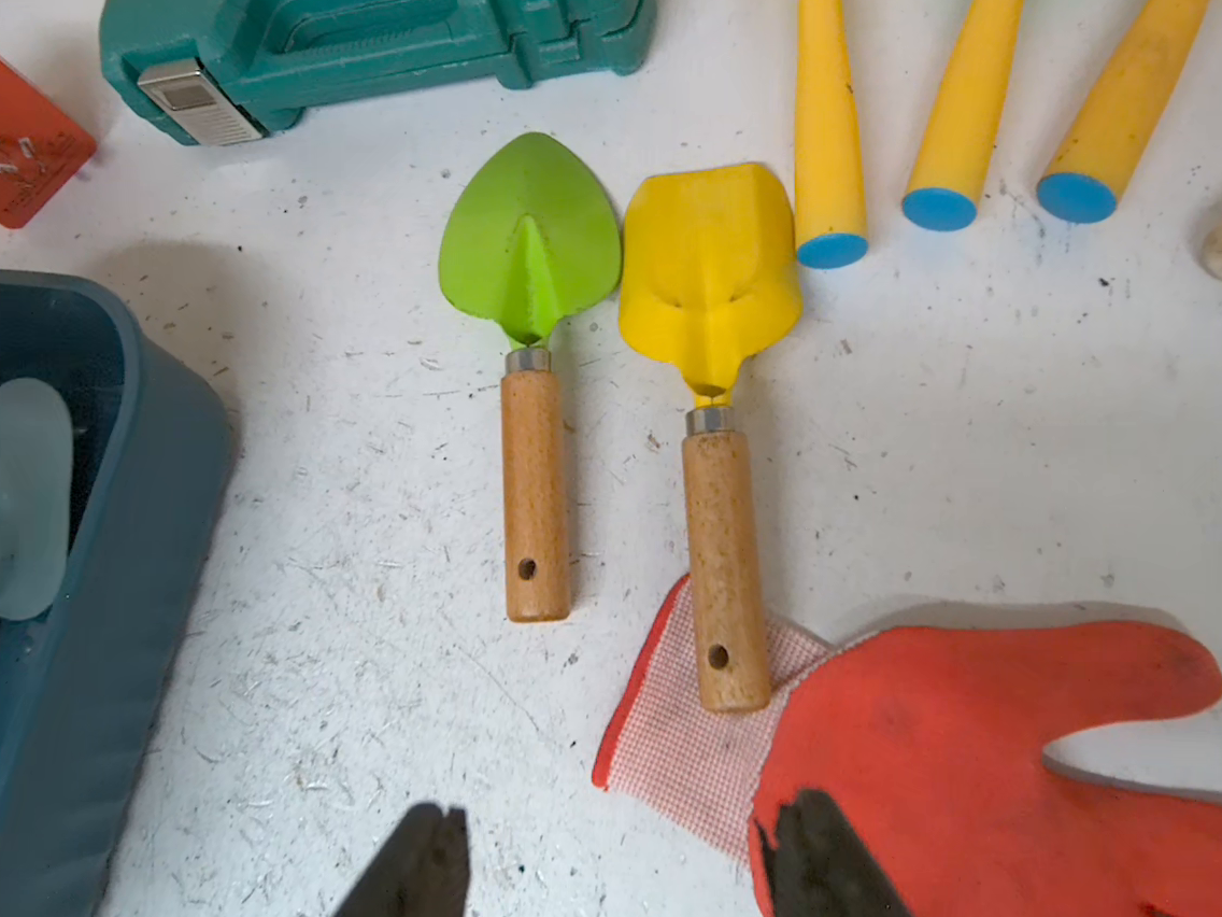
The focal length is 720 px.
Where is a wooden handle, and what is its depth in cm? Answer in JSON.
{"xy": [533, 399], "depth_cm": 24.9}
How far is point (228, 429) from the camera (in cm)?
29.5
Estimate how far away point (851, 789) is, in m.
0.209
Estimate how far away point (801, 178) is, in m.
0.264
